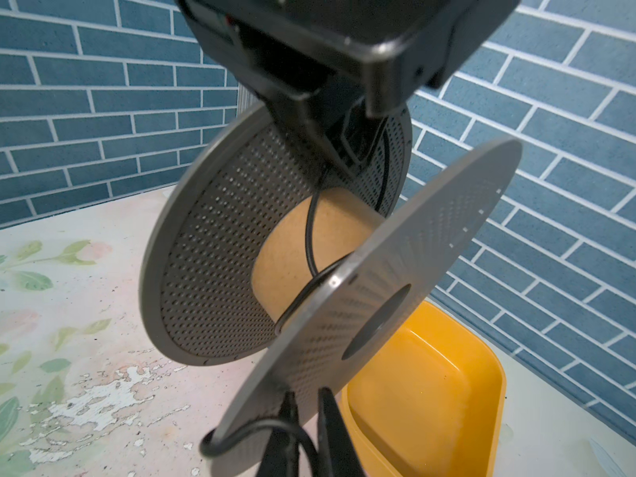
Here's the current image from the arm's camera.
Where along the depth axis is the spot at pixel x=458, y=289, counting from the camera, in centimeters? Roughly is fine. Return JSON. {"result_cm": 55}
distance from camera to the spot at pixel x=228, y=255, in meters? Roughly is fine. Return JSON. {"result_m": 0.13}
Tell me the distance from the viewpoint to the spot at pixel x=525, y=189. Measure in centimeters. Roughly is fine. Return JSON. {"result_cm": 44}
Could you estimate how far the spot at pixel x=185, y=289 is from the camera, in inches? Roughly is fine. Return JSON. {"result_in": 5}
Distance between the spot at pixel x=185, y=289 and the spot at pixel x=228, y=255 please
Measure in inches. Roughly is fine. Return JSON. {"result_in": 1}
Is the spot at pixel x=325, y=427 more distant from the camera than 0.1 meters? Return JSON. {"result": false}
